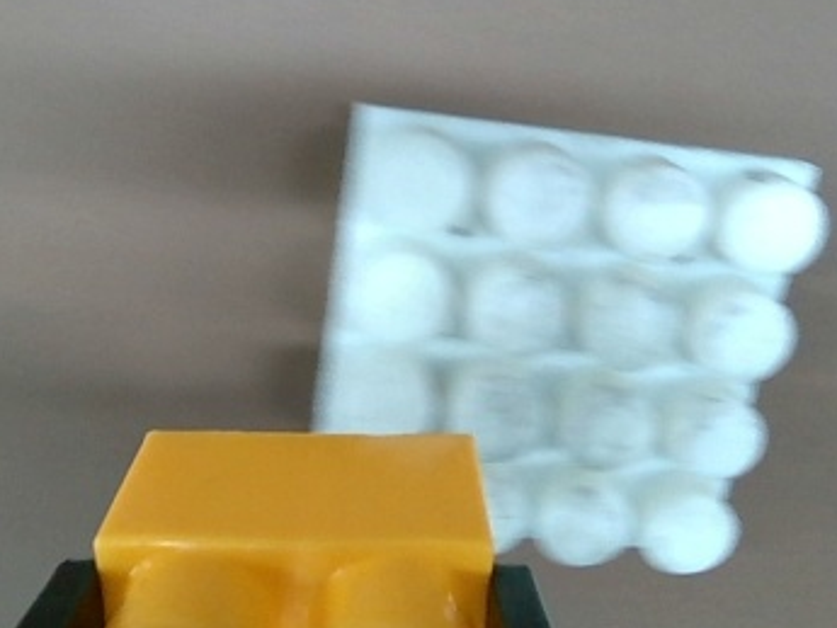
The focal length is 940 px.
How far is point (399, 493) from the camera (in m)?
0.156
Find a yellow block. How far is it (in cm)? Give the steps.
Location: (280, 568)
Endpoints: (106, 601), (484, 605)
Apparent span = sqrt((484 - 106)^2 + (605 - 601)^2) = 378 px
True span ≈ 5.8 cm
Distance from the camera = focal length * true span / apparent span = 940 * 5.8 / 378 = 14.4 cm
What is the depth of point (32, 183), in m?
0.260
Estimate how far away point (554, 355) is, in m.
0.265
